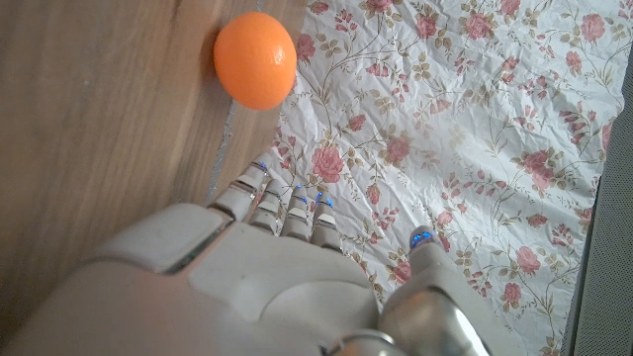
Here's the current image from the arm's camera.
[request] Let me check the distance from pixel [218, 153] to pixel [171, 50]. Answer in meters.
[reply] 0.118
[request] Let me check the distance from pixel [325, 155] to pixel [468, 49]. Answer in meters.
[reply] 0.408
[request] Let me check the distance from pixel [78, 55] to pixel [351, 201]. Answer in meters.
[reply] 0.470
